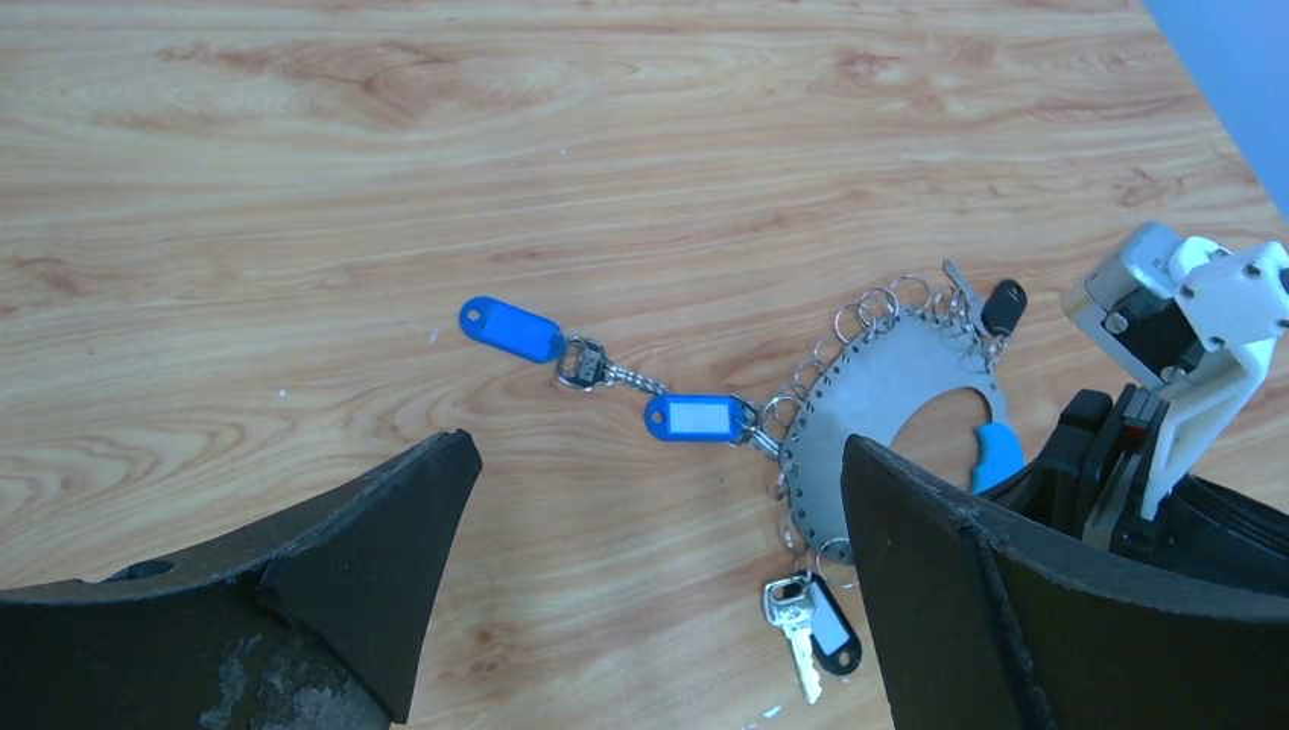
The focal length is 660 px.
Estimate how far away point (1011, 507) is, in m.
0.239
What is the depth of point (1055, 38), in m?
0.536
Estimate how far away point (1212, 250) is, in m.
0.183
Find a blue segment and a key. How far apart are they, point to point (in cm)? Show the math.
Blue segment: pixel (508, 327), depth ≈ 30.2 cm
Key: pixel (789, 609), depth ≈ 29.3 cm
Gap across the image ≈ 17.9 cm
Depth gap = 30.2 − 29.3 = 0.9 cm
Total distance = √(gap across the image² + depth gap²) = √(17.9² + 0.9²) = 17.9 cm
